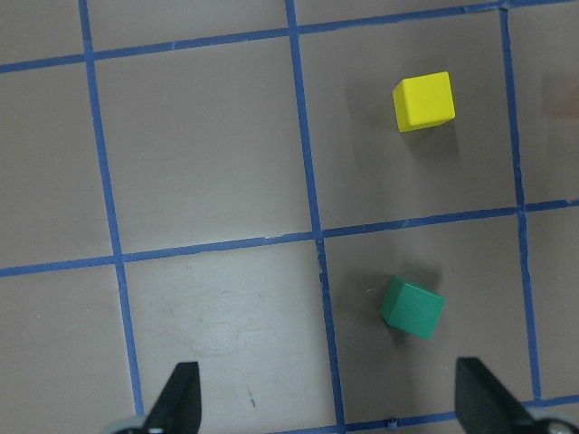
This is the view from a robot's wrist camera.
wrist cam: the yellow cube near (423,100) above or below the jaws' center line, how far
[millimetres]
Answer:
149 millimetres up
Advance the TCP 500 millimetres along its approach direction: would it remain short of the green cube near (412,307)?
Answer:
no
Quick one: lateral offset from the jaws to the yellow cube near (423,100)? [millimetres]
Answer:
124 millimetres right
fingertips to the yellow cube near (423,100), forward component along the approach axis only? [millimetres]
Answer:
302 millimetres
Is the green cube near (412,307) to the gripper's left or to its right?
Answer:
right
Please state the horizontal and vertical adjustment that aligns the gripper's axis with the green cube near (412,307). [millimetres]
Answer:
115 millimetres right, 71 millimetres down
